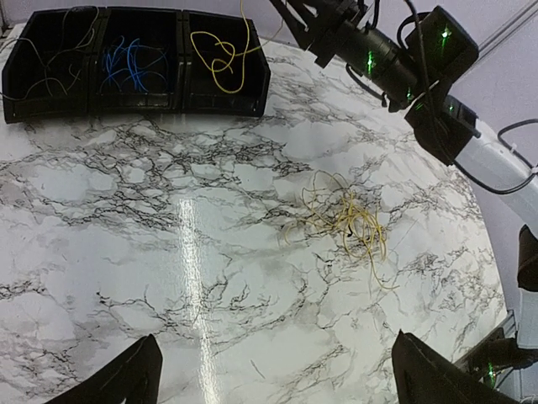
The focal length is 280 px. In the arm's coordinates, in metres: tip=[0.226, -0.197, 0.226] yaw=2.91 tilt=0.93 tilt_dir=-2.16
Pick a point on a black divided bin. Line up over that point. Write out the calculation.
Black divided bin: pixel (204, 97)
Going straight down, the gripper lands at: (192, 334)
Error right in the image ≈ -0.019 m (as if seen from straight overhead; perspective puts the point's pixel right of the landing spot)
Error up in the image ≈ 0.287 m
Image right, in the arm's axes = (cos(yaw), sin(yaw)) = (cos(2.91), sin(2.91)) = (-0.973, 0.230)
Image up, in the arm's axes = (-sin(yaw), cos(yaw)) = (-0.230, -0.973)
Move = error right * image right + error up * image up = -0.019 * (-0.973, 0.230) + 0.287 * (-0.230, -0.973) = (-0.048, -0.284) m
Target = tip + move = (0.226, -0.197) + (-0.048, -0.284) = (0.178, -0.481) m
Length of the move = sqrt((-0.048)^2 + (-0.284)^2) = 0.288 m
Lined up before the move (within 0.02 m)? 0.288 >= 0.02, so no
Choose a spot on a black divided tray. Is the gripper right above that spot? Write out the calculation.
Black divided tray: pixel (92, 79)
Going straight down, the gripper lands at: (192, 334)
Error right in the image ≈ -0.166 m
Error up in the image ≈ 0.264 m
Image right, in the arm's axes = (cos(yaw), sin(yaw)) = (cos(2.91), sin(2.91)) = (-0.973, 0.230)
Image up, in the arm's axes = (-sin(yaw), cos(yaw)) = (-0.230, -0.973)
Move = error right * image right + error up * image up = -0.166 * (-0.973, 0.230) + 0.264 * (-0.230, -0.973) = (0.101, -0.295) m
Target = tip + move = (0.226, -0.197) + (0.101, -0.295) = (0.327, -0.492) m
Length of the move = sqrt(0.101^2 + (-0.295)^2) = 0.312 m
Lined up (within 0.02 m)? 0.312 >= 0.02, so no
